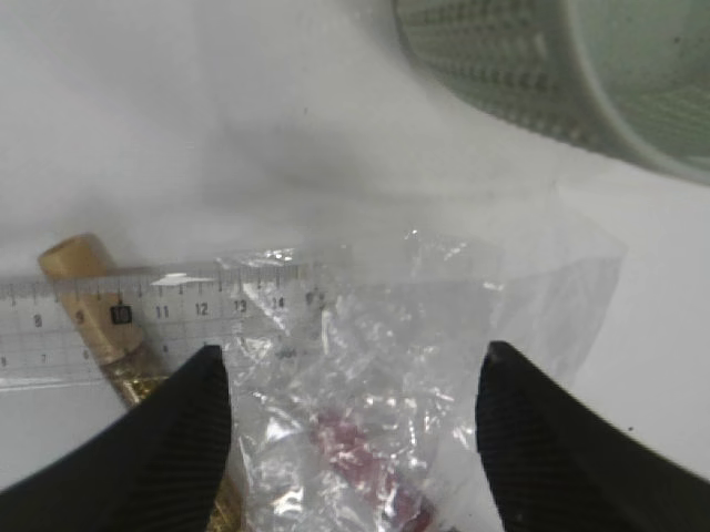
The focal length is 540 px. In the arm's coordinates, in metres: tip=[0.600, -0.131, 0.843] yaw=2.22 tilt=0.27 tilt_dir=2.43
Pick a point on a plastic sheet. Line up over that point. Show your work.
Plastic sheet: pixel (353, 392)
Going straight down, the gripper lands at: (321, 301)
Gap right in the picture ≈ 0.015 m
Gap up in the picture ≈ -0.046 m
Picture right, in the arm's axes = (cos(yaw), sin(yaw)) = (cos(2.22), sin(2.22)) = (-0.605, 0.797)
Picture up, in the arm's axes = (-sin(yaw), cos(yaw)) = (-0.797, -0.605)
Move = gap right * picture right + gap up * picture up = 0.015 * (-0.605, 0.797) + (-0.046) * (-0.797, -0.605) = (0.028, 0.040) m
New position = tip + move = (0.600, -0.131) + (0.028, 0.040) = (0.628, -0.091) m
Distance to move = sqrt(0.028^2 + 0.040^2) = 0.049 m
Lined up before moving (within 0.02 m)? 0.049 >= 0.02, so no
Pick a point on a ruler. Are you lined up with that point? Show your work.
Ruler: pixel (189, 307)
Going straight down, the gripper lands at: (321, 301)
Gap right in the picture ≈ -0.034 m
Gap up in the picture ≈ 0.000 m
Picture right, in the arm's axes = (cos(yaw), sin(yaw)) = (cos(2.22), sin(2.22)) = (-0.605, 0.797)
Picture up, in the arm's axes = (-sin(yaw), cos(yaw)) = (-0.797, -0.605)
Move = gap right * picture right + gap up * picture up = -0.034 * (-0.605, 0.797) + 0.000 * (-0.797, -0.605) = (0.021, -0.027) m
New position = tip + move = (0.600, -0.131) + (0.021, -0.027) = (0.621, -0.158) m
Distance to move = sqrt(0.021^2 + (-0.027)^2) = 0.034 m
Lined up (within 0.02 m)? 0.034 >= 0.02, so no
